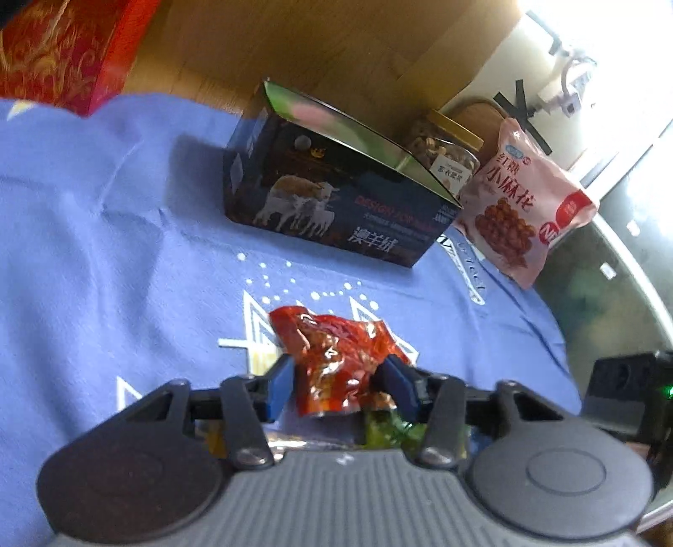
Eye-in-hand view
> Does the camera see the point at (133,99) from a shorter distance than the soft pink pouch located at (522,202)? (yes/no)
yes
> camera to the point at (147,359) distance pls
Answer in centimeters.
11.8 cm
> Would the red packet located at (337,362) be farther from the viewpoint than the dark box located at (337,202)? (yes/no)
no
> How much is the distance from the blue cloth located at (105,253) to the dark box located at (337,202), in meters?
0.163 m
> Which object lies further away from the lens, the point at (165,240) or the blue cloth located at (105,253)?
the point at (165,240)
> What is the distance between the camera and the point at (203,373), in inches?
5.2 in
